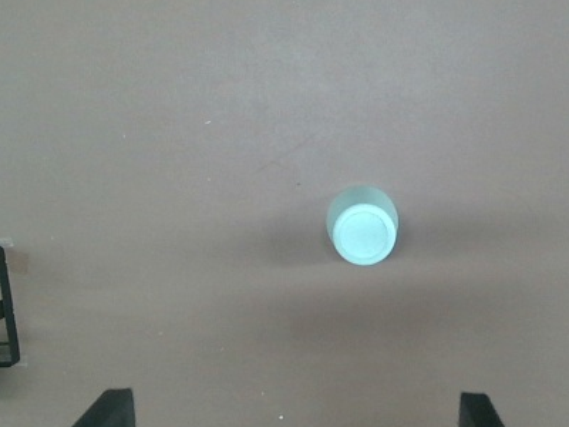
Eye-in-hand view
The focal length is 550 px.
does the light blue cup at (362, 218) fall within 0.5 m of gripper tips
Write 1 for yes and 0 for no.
1

